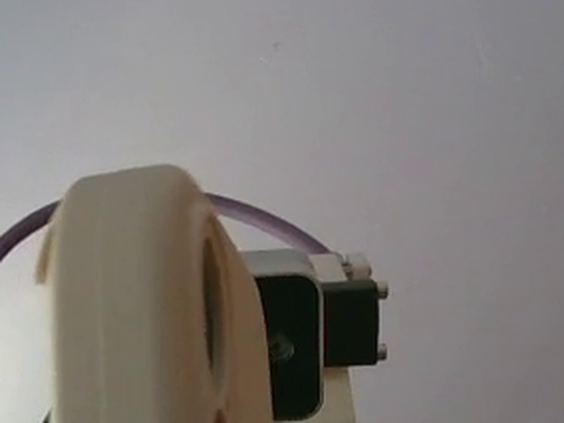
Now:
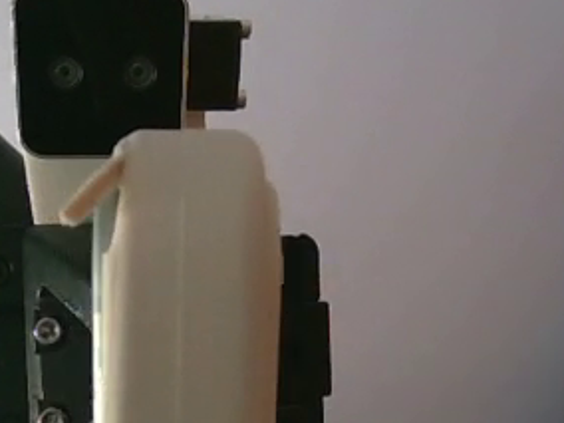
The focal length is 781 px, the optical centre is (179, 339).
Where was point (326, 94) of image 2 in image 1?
[423, 178]
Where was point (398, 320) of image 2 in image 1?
[534, 396]
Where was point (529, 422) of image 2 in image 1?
out of view
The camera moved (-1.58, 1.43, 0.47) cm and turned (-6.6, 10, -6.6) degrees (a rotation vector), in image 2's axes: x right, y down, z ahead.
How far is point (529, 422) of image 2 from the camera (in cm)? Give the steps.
Match in image 1: out of view, so can't triangulate
Depth by eye ≈ 68.1 cm
